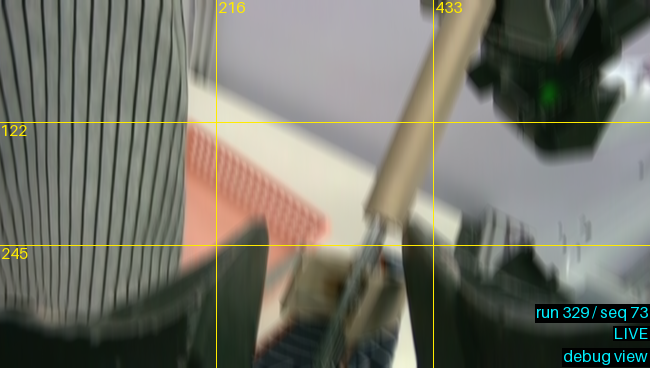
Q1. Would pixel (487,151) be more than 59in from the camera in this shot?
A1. No

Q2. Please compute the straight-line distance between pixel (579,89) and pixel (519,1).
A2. 6.0in

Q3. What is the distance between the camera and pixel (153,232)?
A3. 8.8in

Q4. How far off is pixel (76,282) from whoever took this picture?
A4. 8.9in

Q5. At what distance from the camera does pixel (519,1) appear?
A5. 6.5in

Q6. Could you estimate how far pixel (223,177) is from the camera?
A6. 25.0in

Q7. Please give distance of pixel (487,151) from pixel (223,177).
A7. 19.5in

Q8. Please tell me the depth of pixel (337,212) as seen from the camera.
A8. 27.7in

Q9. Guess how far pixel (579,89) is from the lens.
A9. 11.0in

